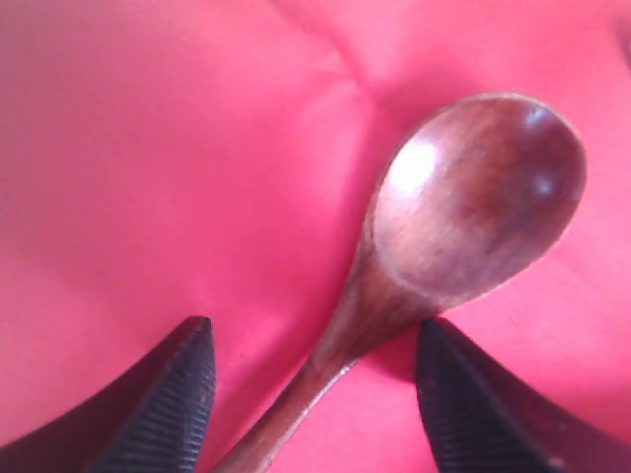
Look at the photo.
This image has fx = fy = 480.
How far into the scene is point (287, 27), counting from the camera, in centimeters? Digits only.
12.5
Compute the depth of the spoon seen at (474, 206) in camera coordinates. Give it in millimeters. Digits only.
116
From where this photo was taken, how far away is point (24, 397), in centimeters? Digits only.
13.7
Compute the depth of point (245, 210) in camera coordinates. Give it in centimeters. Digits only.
12.8
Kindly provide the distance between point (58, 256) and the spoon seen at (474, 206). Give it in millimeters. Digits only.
110
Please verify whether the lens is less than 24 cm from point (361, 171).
Yes
